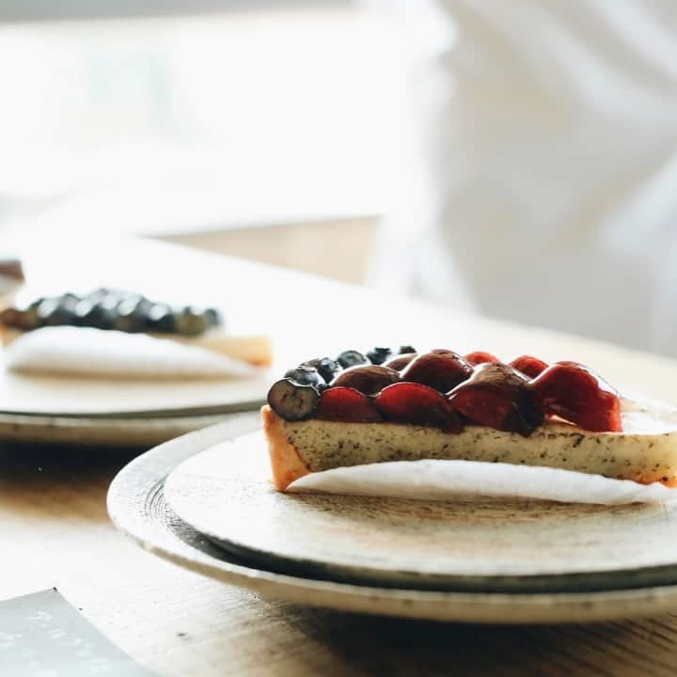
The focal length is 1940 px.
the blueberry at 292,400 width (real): 1.4 centimeters
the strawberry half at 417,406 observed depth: 53.5 centimeters
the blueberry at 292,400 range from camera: 54.5 centimeters
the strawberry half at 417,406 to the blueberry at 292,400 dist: 3.6 centimeters
